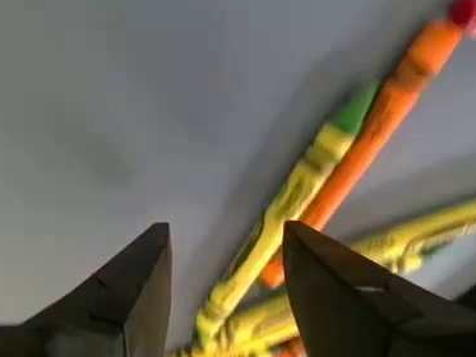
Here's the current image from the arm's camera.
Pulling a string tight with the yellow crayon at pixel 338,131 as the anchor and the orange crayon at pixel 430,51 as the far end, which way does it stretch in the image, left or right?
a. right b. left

a. right

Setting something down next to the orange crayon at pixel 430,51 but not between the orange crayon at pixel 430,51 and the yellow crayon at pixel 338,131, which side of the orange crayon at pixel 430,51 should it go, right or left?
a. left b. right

b. right

